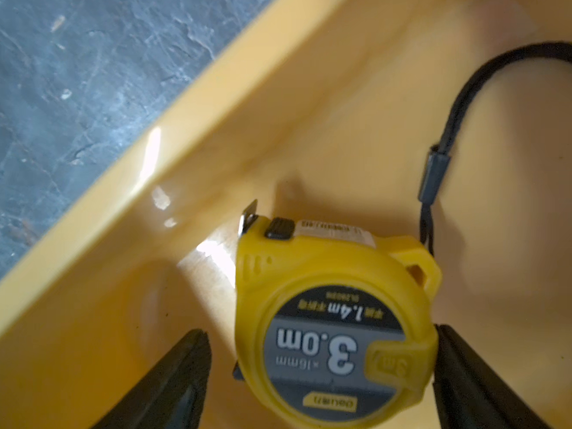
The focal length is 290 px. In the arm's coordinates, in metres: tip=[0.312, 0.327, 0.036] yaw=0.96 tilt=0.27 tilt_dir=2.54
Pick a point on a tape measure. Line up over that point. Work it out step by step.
Tape measure: pixel (336, 338)
Going straight down, the gripper lands at: (319, 353)
Gap right in the image ≈ 0.005 m
Gap up in the image ≈ 0.014 m
Image right, in the arm's axes = (cos(yaw), sin(yaw)) = (cos(0.96), sin(0.96)) = (0.574, 0.819)
Image up, in the arm's axes = (-sin(yaw), cos(yaw)) = (-0.819, 0.574)
Move = gap right × image right + gap up × image up = 0.005 × (0.574, 0.819) + 0.014 × (-0.819, 0.574) = (-0.009, 0.012) m
Goal = tip + move = (0.312, 0.327) + (-0.009, 0.012) = (0.303, 0.339) m
Length of the move = √((-0.009)² + 0.012²) = 0.015 m
Already lined up (within 0.02 m)? 0.015 < 0.02, so yes
